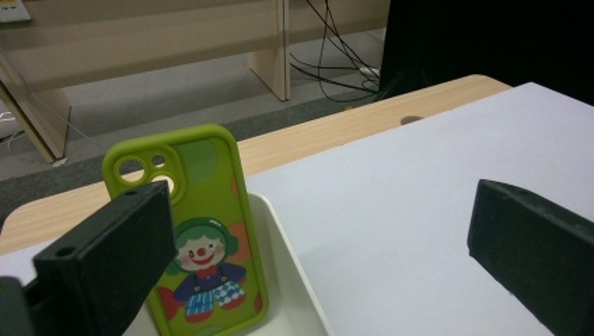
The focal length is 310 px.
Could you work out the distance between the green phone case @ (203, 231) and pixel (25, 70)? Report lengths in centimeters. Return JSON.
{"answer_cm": 149.2}

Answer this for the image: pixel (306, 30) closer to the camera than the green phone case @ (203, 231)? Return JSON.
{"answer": false}

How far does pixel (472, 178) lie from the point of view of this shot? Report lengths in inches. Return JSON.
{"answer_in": 14.0}

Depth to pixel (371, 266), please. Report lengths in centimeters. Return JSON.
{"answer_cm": 27.1}

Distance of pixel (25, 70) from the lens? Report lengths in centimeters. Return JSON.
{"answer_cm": 119.9}

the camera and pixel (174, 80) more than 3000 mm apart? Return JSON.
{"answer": false}

